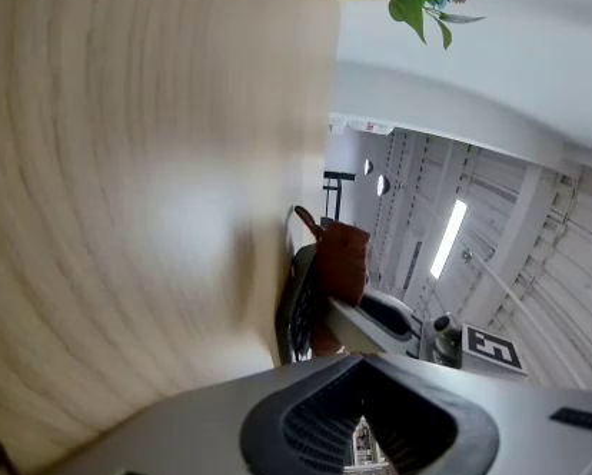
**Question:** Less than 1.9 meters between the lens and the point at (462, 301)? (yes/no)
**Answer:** No.

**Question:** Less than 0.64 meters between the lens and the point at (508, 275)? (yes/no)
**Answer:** No.

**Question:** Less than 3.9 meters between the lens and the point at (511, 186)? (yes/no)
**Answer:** Yes.

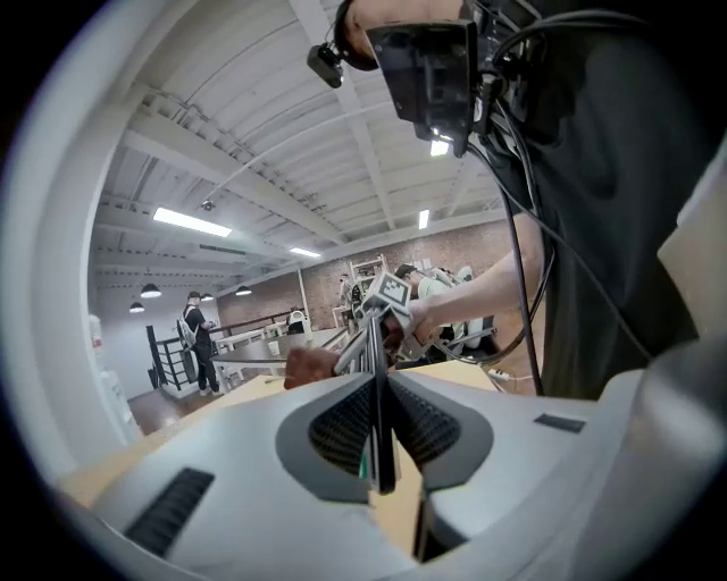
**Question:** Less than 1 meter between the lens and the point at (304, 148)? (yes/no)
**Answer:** No.

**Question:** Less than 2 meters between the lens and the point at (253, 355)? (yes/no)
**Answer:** Yes.

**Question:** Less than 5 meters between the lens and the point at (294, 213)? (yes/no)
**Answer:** Yes.

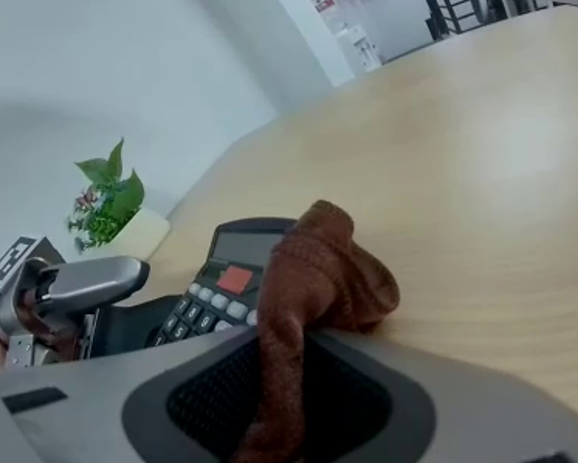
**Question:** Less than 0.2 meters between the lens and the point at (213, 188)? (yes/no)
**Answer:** No.

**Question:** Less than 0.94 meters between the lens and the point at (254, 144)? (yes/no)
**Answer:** Yes.

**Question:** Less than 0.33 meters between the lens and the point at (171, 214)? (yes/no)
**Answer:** No.

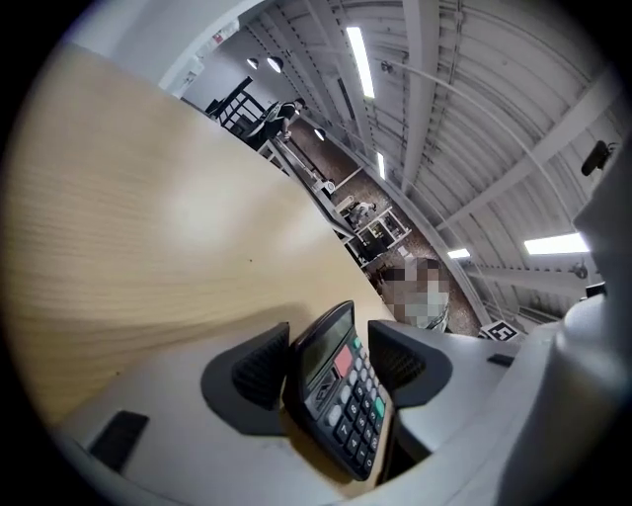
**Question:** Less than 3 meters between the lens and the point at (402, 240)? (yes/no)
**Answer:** No.

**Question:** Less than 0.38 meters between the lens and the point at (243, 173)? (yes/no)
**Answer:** Yes.

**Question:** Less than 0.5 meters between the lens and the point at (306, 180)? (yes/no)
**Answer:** No.

